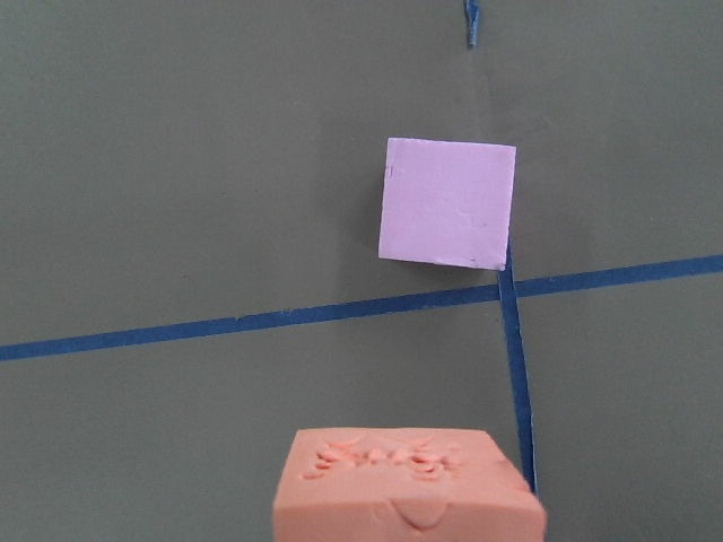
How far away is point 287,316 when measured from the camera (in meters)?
0.290

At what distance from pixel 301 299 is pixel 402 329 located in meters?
0.058

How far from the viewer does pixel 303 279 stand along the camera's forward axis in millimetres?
290

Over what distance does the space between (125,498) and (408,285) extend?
0.200 metres

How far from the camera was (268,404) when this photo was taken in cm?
29.2

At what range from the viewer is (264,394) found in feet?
0.957

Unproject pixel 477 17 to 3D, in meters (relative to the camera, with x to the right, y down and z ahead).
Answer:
(0.062, -0.139, 0.283)

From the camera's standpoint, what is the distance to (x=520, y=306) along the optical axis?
28.7cm

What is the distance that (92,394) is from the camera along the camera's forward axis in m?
0.295

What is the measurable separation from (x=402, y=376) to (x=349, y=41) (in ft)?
0.609

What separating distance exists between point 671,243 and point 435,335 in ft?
0.448

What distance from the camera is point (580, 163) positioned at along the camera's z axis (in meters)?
0.284

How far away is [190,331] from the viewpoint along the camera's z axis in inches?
11.51

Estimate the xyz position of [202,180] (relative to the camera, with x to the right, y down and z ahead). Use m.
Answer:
(-0.088, -0.052, 0.290)

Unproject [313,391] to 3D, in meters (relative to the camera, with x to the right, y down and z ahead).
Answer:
(-0.027, 0.065, 0.291)

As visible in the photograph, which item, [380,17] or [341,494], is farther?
[380,17]

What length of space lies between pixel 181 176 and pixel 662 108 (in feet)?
0.865

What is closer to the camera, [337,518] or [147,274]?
[337,518]

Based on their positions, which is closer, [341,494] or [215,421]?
[341,494]

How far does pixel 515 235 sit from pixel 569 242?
2.9cm

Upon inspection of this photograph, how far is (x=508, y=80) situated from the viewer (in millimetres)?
284
